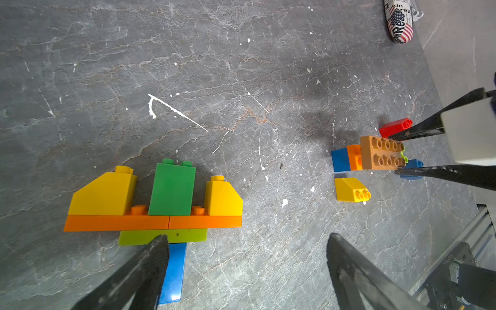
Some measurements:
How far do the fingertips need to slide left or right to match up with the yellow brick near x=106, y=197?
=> Left: 10 cm
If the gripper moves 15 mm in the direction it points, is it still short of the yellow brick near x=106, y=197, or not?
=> Yes
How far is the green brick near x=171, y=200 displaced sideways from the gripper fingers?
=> Left: 6 cm
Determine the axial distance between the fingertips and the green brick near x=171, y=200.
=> Approximately 4 cm
